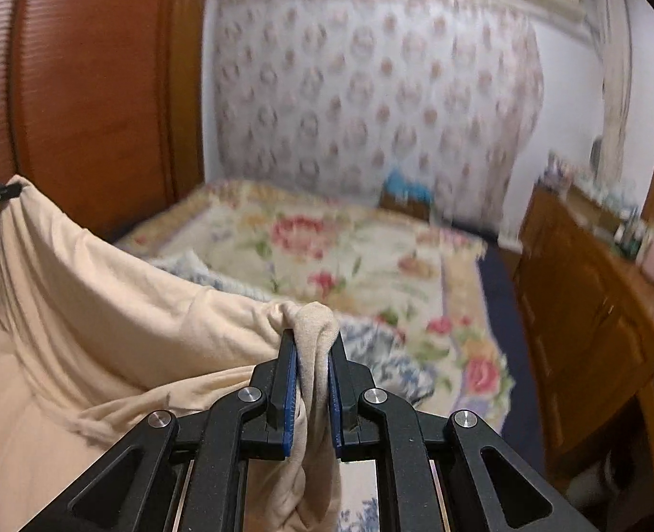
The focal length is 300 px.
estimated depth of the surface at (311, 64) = 62.5 inches
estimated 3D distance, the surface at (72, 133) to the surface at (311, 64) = 58.6 inches
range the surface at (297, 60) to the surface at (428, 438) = 81.4 inches
